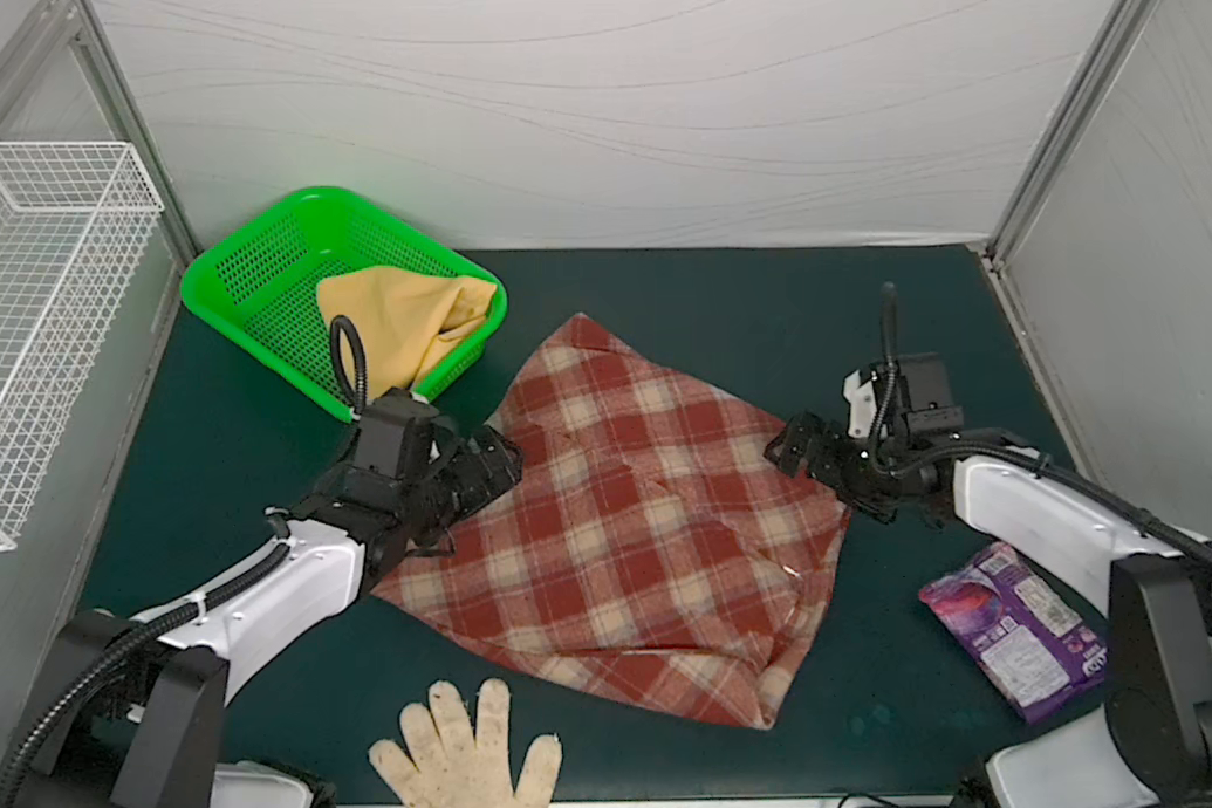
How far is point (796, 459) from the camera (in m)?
0.86
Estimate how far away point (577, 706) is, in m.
0.84
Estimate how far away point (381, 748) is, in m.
0.81
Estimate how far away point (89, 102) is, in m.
1.03
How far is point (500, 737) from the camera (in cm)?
81.3
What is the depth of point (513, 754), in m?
0.81
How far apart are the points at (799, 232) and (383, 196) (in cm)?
59.6
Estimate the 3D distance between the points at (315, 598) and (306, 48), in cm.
68.6
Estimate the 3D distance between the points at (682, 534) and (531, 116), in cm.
55.3
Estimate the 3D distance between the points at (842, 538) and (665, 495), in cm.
19.8
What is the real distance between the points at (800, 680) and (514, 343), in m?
0.52
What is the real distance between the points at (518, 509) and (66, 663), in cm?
56.3
